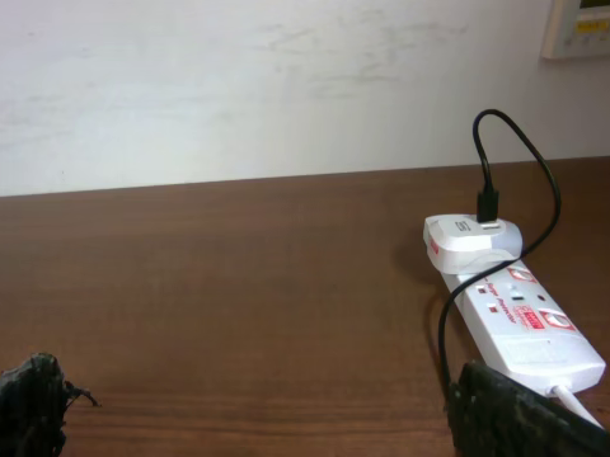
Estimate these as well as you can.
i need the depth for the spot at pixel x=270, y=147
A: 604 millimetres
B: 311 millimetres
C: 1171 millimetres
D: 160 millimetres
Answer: A
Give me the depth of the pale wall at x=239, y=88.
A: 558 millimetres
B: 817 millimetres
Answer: A
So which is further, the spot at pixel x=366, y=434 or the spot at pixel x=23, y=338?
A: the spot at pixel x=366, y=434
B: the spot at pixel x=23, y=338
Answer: B
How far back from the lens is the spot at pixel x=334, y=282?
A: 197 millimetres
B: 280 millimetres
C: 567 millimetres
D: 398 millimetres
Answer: D
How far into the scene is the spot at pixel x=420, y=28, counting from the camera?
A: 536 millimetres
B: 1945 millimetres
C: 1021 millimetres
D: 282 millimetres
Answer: A
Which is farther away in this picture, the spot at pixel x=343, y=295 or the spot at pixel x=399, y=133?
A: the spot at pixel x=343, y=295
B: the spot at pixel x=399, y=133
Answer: B
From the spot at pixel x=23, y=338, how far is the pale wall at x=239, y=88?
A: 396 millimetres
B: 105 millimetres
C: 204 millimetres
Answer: A
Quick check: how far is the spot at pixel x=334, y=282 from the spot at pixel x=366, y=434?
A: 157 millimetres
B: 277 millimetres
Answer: A
